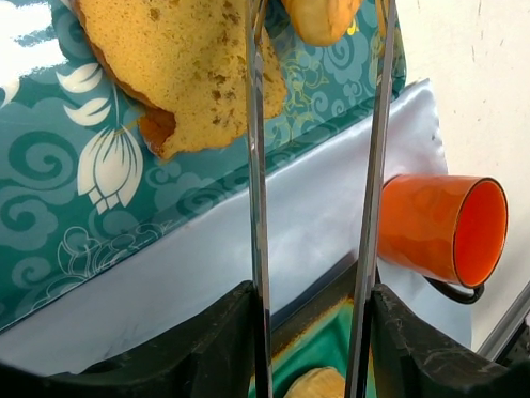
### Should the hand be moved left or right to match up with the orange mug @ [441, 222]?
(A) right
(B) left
(A) right

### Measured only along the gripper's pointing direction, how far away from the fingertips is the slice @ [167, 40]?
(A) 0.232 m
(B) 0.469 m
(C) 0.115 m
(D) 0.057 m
(C) 0.115 m

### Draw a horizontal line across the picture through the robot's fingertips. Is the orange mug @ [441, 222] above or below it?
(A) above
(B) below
(A) above

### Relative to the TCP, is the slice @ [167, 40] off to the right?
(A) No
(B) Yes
(A) No

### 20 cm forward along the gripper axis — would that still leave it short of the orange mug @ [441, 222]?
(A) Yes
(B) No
(B) No

